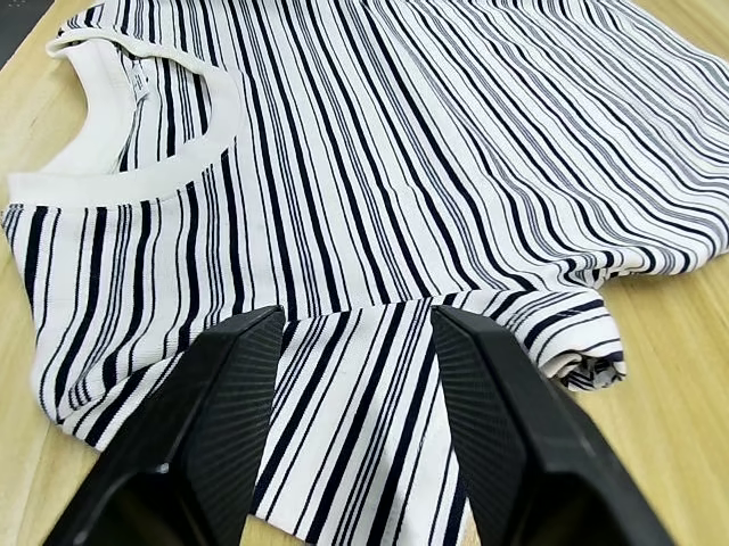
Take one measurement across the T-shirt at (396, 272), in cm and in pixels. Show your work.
Real span ≈ 25.8 cm
Endpoints: (21, 272), (681, 272)
Span in the image = 681 - 21 = 660 px
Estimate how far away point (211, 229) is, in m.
0.145
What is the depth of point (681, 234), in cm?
15.6
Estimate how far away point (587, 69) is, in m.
0.233
